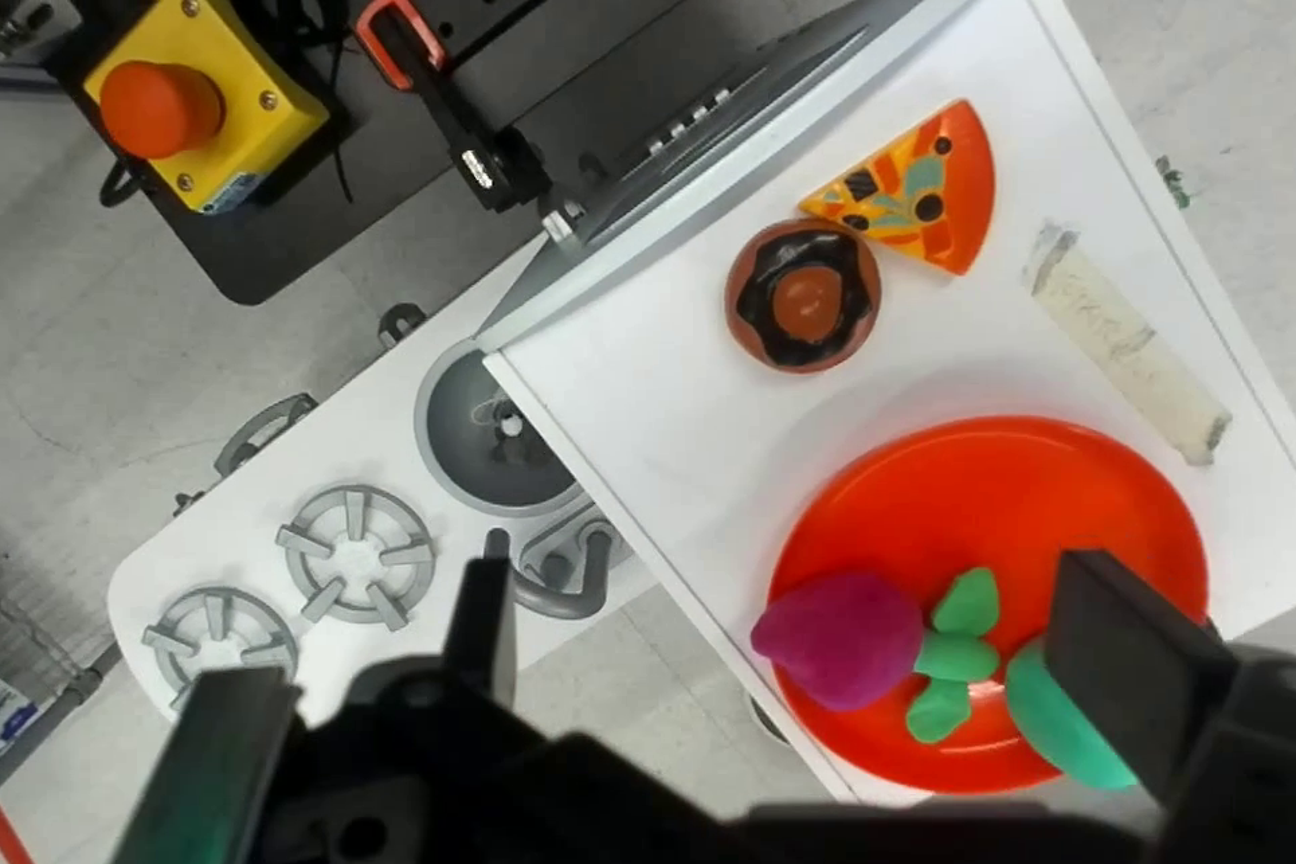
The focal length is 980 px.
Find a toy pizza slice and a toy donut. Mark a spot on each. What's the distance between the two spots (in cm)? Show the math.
Toy pizza slice: at (926, 187), depth ≈ 36.5 cm
Toy donut: at (803, 301), depth ≈ 37.5 cm
Difference across the image ≈ 5.9 cm
Depth difference = 37.5 − 36.5 = 1.0 cm
Total distance = √(difference across the image² + depth difference²) = √(5.9² + 1.0²) = 6.0 cm
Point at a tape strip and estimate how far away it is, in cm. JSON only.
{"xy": [1135, 344], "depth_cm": 39.6}
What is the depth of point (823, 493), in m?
0.413
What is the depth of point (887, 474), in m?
0.419
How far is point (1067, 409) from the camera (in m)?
0.408
